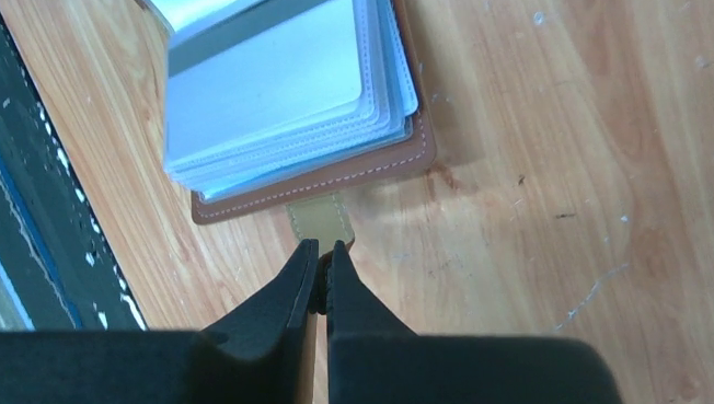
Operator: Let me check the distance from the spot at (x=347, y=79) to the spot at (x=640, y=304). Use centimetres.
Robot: 12.3 cm
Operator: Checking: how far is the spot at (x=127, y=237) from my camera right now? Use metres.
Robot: 0.262 m
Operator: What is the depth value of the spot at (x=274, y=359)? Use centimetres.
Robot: 5.3 cm
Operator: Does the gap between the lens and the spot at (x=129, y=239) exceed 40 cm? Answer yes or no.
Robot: no
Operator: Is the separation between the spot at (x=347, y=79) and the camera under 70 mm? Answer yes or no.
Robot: no
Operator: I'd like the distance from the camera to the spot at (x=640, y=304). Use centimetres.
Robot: 16.0 cm
